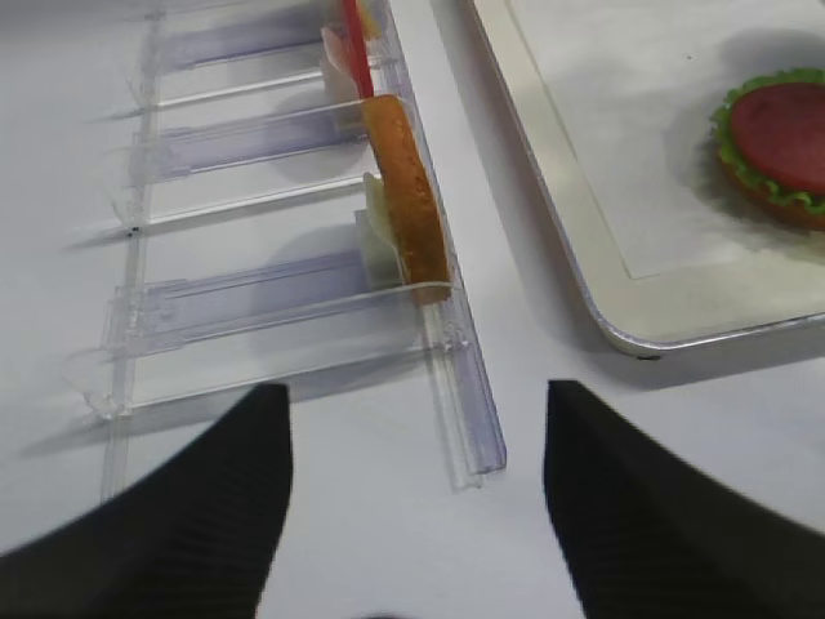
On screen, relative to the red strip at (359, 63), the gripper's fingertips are lower.
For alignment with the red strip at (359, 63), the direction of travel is left.
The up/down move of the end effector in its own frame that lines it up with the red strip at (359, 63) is 5 cm up.
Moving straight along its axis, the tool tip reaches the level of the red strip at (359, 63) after 29 cm.
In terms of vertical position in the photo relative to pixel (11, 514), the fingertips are further up.
